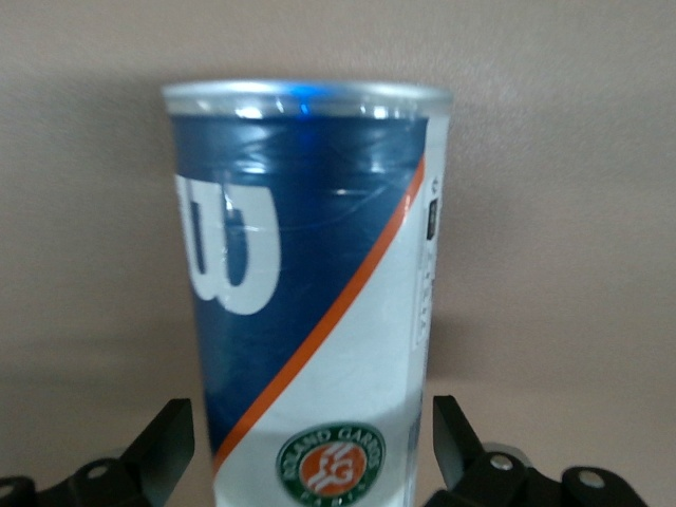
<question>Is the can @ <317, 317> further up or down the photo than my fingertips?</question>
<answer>up</answer>
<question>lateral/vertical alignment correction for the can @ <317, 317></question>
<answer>0.004 metres to the right and 0.051 metres up</answer>
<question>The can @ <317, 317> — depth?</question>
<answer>0.103 metres</answer>
